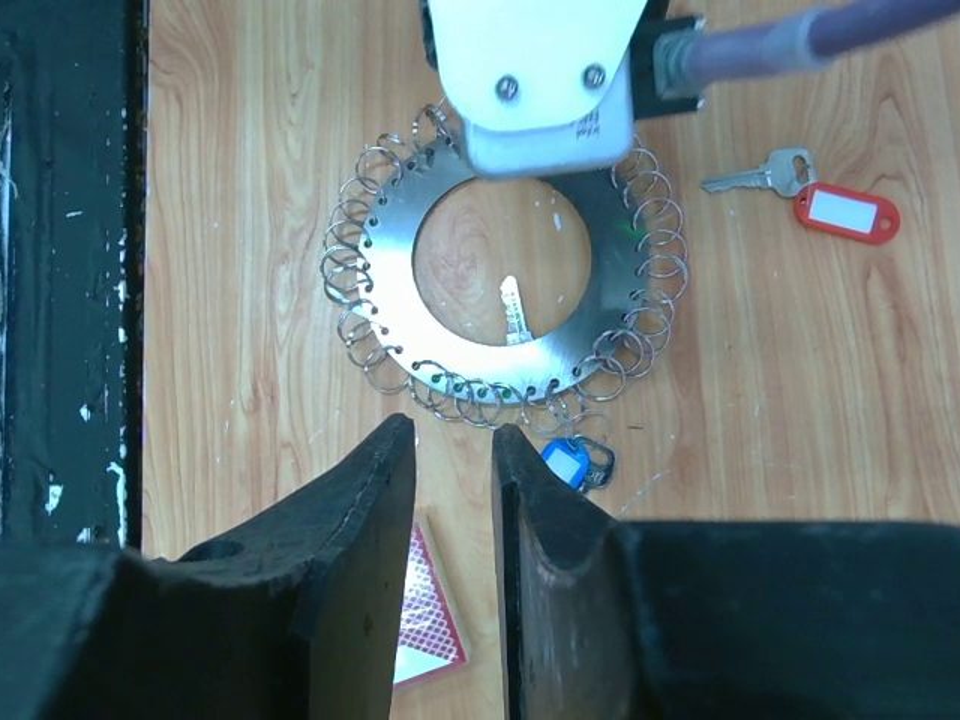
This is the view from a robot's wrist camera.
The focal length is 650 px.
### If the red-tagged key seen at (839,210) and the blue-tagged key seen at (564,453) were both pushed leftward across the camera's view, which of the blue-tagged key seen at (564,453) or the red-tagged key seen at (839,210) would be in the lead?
The blue-tagged key

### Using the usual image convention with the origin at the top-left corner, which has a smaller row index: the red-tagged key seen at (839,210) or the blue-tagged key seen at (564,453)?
The red-tagged key

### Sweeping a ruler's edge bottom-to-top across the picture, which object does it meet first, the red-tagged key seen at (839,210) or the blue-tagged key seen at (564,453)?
The blue-tagged key

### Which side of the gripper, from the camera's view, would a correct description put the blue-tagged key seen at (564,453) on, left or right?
Right

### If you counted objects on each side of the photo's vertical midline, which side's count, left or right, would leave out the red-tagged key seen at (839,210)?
Left

